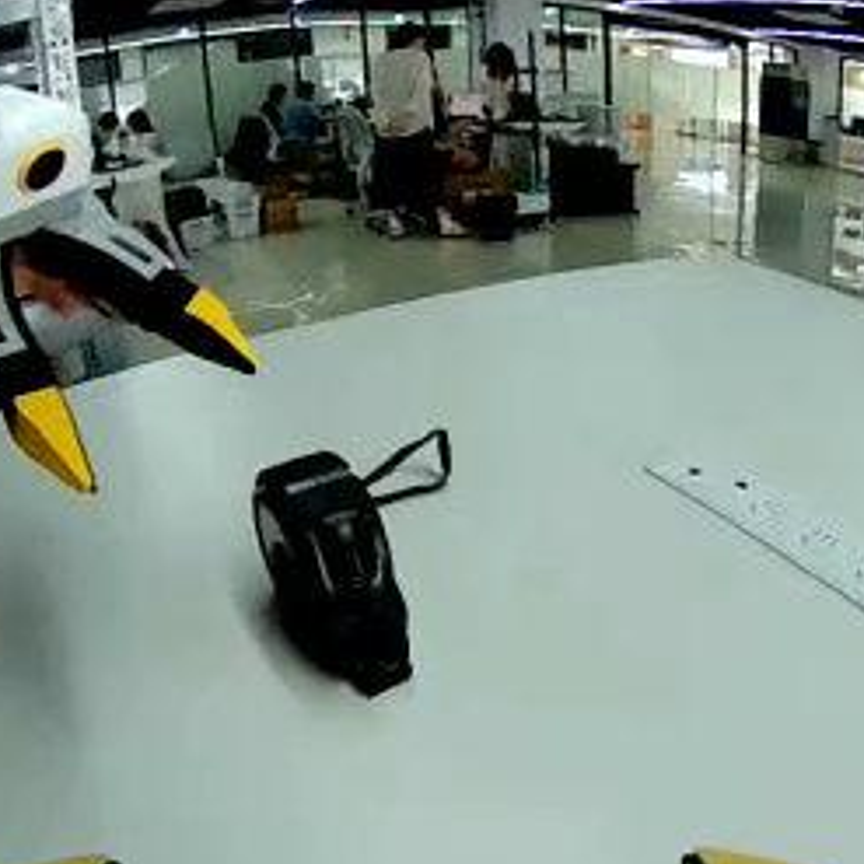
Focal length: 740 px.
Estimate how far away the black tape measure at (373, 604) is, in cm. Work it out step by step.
Real span ≈ 10.0 cm
Edge pixels: (349, 468), (388, 688)
Apparent span = √((388 - 349)² + (688 - 468)²) = 223 px
Distance = focal length · real span / apparent span = 740 · 10.0 / 223 = 33.2 cm
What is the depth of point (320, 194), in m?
5.30
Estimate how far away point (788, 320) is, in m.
0.75
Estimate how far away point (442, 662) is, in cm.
34.2
